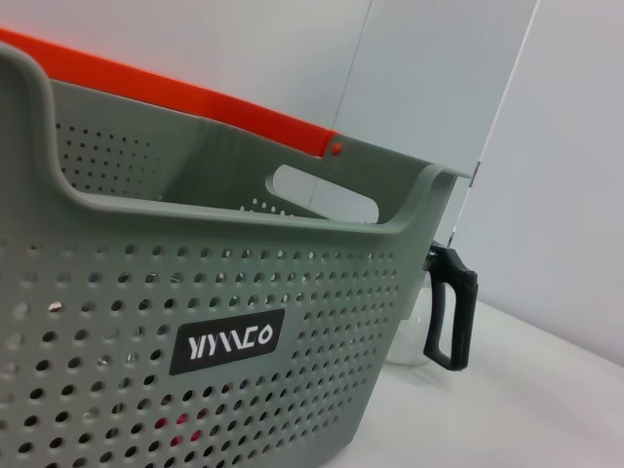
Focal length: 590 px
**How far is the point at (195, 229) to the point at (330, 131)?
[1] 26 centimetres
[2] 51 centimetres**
1

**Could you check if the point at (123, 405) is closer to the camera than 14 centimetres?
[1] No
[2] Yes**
1

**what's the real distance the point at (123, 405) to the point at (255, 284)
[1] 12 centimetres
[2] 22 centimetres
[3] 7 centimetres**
3

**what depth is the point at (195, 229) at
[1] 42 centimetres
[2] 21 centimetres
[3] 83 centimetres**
2

